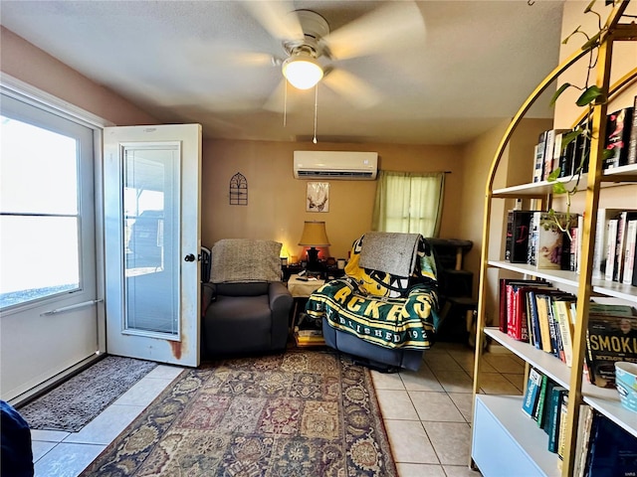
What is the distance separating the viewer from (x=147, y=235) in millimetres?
2352

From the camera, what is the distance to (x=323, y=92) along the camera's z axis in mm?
2225

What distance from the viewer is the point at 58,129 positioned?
2.01 m

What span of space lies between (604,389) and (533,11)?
163cm

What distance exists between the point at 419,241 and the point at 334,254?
4.19ft

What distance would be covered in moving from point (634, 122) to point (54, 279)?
125 inches

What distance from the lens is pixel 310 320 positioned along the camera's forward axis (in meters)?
2.88

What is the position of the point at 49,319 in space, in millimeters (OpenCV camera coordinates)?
(-1924, 580, 2006)

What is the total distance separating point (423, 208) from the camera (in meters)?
3.51

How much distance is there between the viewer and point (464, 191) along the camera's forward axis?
3.43 m

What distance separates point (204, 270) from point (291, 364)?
4.79 ft

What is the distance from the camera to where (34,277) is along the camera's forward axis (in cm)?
192

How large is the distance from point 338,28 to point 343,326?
2042 mm

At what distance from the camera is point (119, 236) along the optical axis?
7.73 ft

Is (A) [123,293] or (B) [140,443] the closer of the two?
(B) [140,443]

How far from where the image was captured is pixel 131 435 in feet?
5.10

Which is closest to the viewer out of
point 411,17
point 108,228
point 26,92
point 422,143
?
point 411,17

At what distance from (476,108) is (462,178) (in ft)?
3.89

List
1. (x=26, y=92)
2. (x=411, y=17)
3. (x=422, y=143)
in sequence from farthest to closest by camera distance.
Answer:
(x=422, y=143), (x=26, y=92), (x=411, y=17)

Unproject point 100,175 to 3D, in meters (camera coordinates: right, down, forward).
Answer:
(-1.82, -0.53, 2.34)

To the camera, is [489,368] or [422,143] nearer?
[489,368]

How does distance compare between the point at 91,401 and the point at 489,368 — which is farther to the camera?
the point at 489,368

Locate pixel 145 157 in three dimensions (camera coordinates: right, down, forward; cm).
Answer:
(-142, -67, 230)
